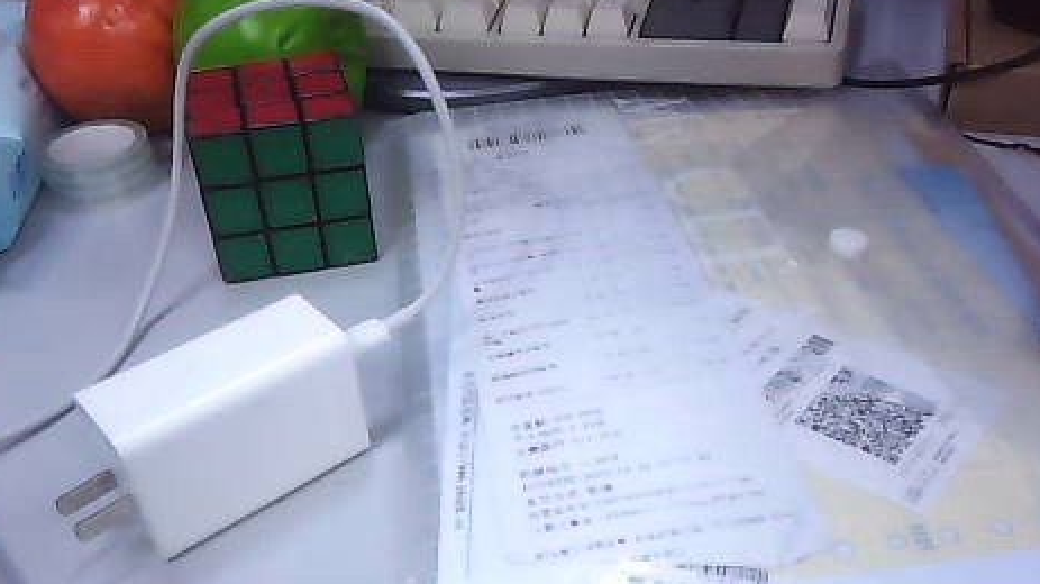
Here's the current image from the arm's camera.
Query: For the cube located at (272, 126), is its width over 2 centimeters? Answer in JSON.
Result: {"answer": true}
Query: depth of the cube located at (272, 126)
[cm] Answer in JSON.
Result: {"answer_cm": 34}
